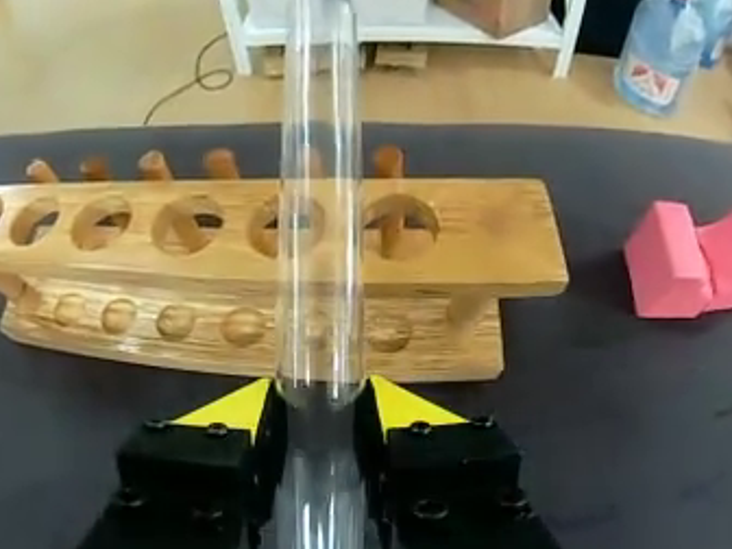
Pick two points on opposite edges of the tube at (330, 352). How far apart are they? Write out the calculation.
True span ≈ 2.0 cm
Endpoints: (277, 352), (362, 352)
Apparent span = 362 − 277 = 85 px
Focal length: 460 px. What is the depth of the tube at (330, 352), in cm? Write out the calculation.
Depth = focal length × true span ÷ apparent span = 460 × 2.0 ÷ 85 = 10.8 cm
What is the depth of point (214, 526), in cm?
6.0
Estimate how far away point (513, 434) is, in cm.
16.0
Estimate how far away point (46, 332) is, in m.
0.19
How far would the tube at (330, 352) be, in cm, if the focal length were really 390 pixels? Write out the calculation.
Depth = focal length × true span ÷ apparent span = 390 × 2.0 ÷ 85 = 9.2 cm
